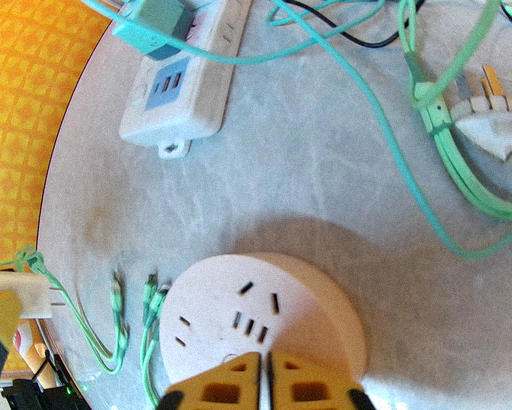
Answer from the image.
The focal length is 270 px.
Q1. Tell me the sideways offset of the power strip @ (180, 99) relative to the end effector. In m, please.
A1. Estimate: 0.044 meters left.

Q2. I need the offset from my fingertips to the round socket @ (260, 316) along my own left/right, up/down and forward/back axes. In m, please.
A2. The round socket @ (260, 316) is 0.001 meters left, 0.007 meters up and 0.011 meters forward.

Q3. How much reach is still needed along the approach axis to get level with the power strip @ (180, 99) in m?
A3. That'd be 0.090 meters.

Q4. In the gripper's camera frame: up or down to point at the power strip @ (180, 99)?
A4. Looks like up.

